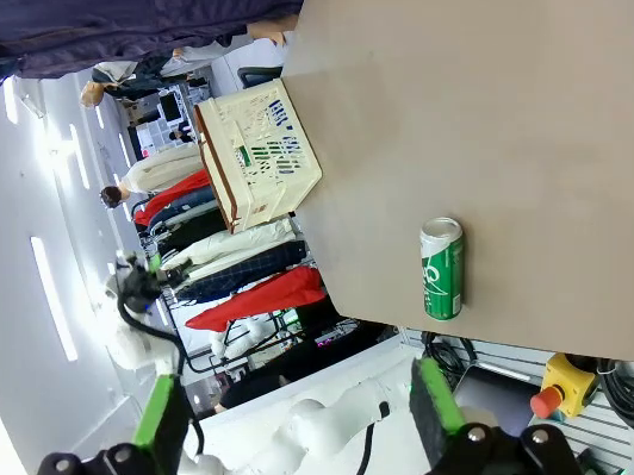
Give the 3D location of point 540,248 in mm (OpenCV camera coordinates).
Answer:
(220, 10, 381)

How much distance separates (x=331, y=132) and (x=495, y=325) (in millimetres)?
458

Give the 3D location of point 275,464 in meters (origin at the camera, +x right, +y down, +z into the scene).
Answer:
(-0.098, 0.551, 0.931)

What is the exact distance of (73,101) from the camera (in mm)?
5686

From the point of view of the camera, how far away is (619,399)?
1.427ft

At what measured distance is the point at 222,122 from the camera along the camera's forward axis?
0.865 metres

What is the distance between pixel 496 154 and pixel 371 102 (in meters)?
0.251

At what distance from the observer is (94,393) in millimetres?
3337

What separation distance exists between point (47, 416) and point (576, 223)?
9.974 feet

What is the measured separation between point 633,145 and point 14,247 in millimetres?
3556

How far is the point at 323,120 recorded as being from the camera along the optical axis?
788 millimetres

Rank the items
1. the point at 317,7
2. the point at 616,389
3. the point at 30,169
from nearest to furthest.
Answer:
1. the point at 616,389
2. the point at 317,7
3. the point at 30,169

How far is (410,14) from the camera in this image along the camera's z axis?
0.422m

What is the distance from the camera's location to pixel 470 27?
0.351m

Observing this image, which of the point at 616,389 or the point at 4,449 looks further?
the point at 4,449

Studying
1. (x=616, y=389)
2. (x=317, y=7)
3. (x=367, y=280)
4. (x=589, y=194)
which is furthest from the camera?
(x=367, y=280)

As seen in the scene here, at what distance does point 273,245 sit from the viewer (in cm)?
225.8

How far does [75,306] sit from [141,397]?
164.7 cm

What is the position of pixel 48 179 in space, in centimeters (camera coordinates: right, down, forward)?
(-296.5, -65.9, 404.6)

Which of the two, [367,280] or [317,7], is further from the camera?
[367,280]

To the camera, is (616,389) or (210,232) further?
(210,232)

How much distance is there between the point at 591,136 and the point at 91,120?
251.89 inches

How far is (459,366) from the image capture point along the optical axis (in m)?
0.923
